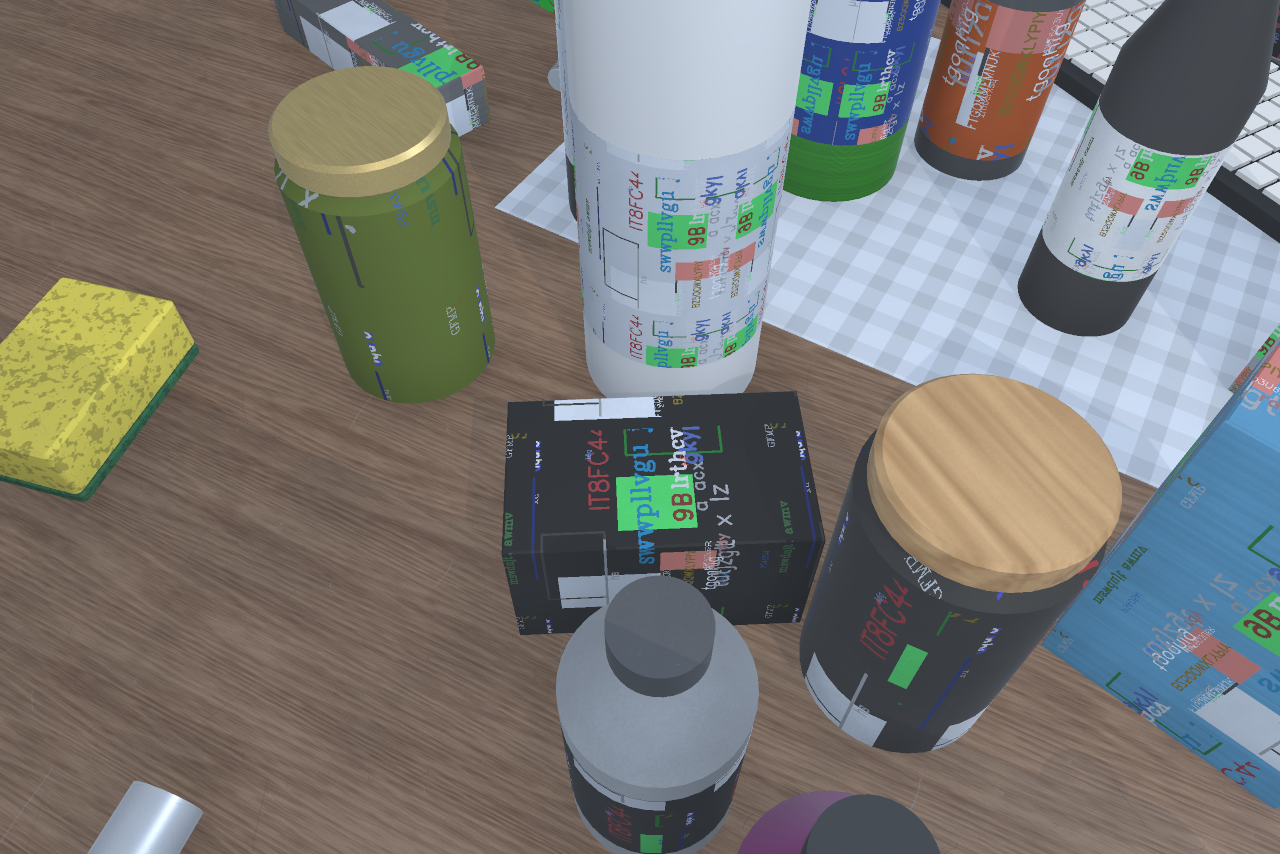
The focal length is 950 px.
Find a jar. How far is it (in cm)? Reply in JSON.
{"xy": [386, 229], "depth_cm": 37.8}
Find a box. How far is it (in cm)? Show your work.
Pixel: (659, 505)
Endpoints: (503, 518), (818, 506)
Apparent span = sqrt((818 - 503)^2 + (518 - 506)^2) = 315 px
True span ≈ 11.7 cm
Distance from the camera = focal length * true span / apparent span = 950 * 11.7 / 315 = 35.3 cm
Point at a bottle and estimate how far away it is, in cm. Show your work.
Pixel: (656, 717)
Endpoints: (559, 715), (755, 715)
Apparent span = 755 - 559 = 196 px
True span ≈ 5.8 cm
Distance from the camera = focal length * true span / apparent span = 950 * 5.8 / 196 = 28.1 cm
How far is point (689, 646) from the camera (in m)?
0.252
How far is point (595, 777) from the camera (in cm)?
28.2
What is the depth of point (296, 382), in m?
0.480
